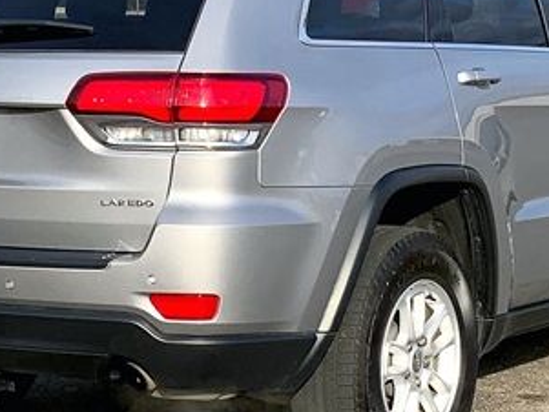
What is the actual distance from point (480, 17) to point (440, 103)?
0.57 meters

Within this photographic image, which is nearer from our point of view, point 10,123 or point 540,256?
point 10,123

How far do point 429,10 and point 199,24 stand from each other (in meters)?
1.08

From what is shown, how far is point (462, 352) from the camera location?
198 inches

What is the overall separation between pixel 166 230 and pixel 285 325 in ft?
1.43

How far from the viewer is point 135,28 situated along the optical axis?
14.2 ft

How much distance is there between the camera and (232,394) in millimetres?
4382

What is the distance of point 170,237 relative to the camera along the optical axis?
4.17 metres

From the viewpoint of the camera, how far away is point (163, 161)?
4167 millimetres

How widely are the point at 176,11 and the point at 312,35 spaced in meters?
0.42

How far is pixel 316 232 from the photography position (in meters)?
4.35

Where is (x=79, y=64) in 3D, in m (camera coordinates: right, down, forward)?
(-0.52, -0.38, 4.27)

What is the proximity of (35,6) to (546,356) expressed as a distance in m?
3.19

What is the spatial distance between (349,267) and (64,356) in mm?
825

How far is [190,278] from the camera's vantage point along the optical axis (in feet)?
13.7

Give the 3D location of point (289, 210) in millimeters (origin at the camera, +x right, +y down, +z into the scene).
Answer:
(39, 12, 4278)

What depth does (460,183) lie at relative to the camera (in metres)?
4.96

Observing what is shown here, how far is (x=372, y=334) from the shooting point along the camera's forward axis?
4620 millimetres

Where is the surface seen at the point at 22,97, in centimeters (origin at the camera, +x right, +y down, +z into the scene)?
(-68, -29, 431)
